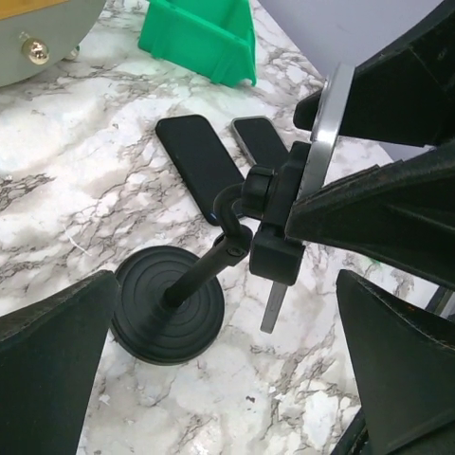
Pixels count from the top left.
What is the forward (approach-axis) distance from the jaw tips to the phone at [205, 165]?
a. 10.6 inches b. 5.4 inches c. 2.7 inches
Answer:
a. 10.6 inches
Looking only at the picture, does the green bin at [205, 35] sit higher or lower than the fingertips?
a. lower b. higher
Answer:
b. higher
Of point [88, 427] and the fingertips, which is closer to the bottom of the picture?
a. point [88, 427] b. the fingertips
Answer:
a. point [88, 427]
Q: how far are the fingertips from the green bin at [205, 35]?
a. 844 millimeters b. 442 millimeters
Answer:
b. 442 millimeters
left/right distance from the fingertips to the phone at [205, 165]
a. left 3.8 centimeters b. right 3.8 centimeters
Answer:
a. left 3.8 centimeters
